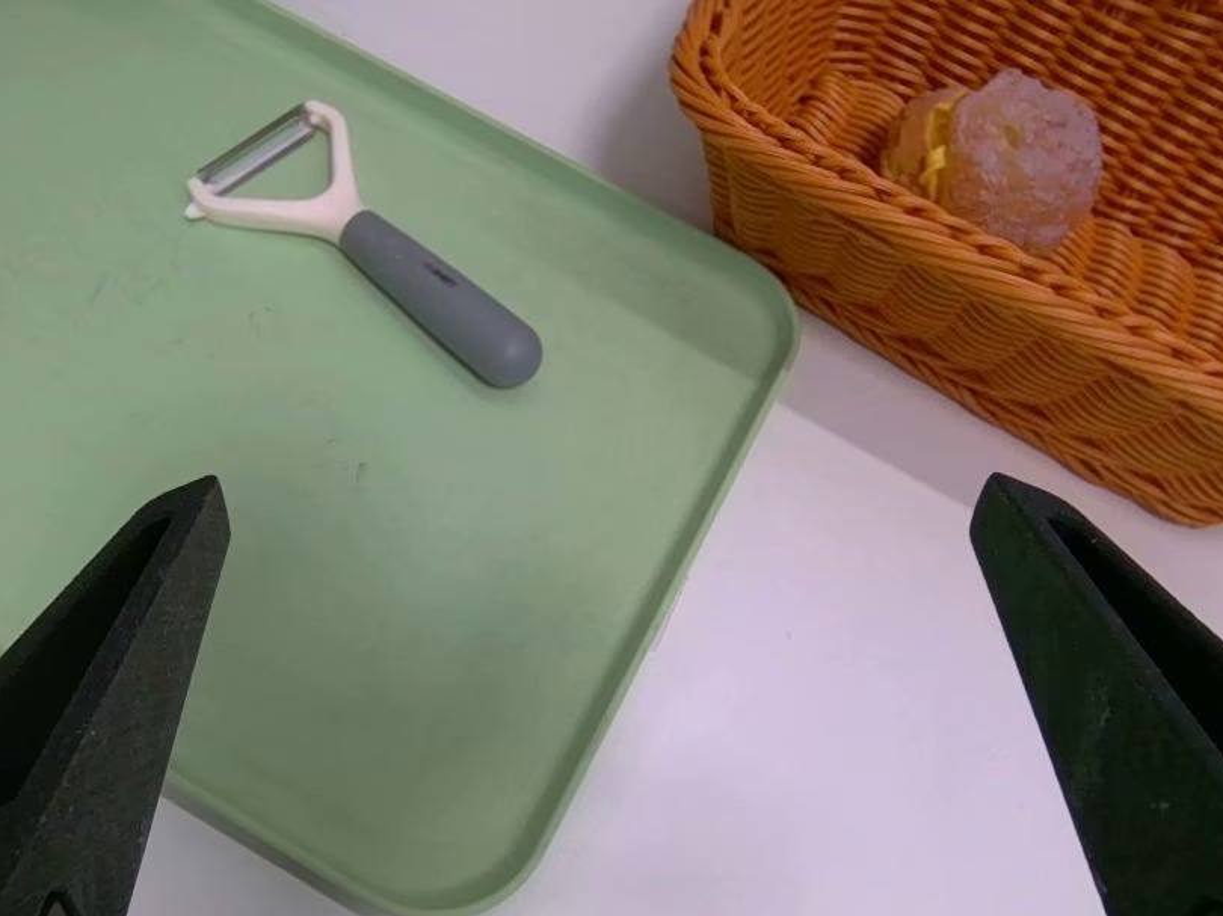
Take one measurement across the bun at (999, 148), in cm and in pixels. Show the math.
Real span ≈ 7.6 cm
Edges: (907, 105), (1098, 194)
Span in the image = √((1098 - 907)² + (194 - 105)²) = 211 px
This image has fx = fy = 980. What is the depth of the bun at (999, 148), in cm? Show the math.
Depth = focal length · real span / span in the image = 980 · 7.6 / 211 = 35.3 cm
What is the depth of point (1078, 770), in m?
0.09
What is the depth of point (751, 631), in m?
0.32
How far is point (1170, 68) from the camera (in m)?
0.38
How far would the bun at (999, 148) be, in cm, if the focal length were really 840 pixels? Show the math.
Depth = focal length · real span / span in the image = 840 · 7.6 / 211 = 30.3 cm
